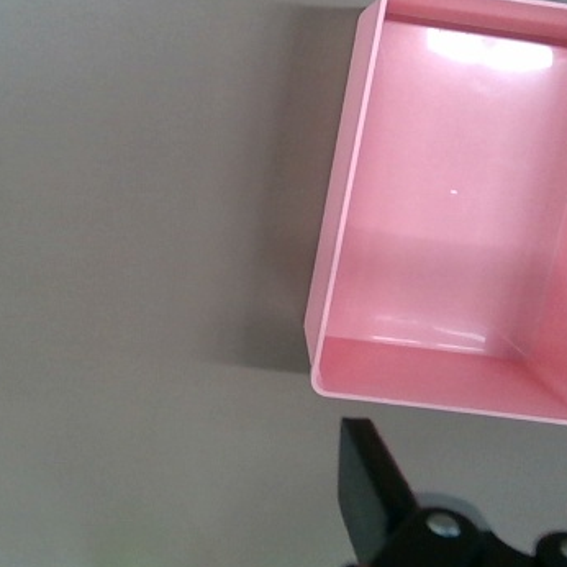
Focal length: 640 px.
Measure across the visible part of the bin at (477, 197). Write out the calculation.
Actual size: about 32.2 cm
Edge pixels: (466, 412), (538, 1)
Size in pixels = sqrt((538 - 466)^2 + (412 - 1)^2) = 417 px
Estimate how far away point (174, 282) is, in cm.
58.9
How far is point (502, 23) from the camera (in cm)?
52.1
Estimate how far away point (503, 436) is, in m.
0.62
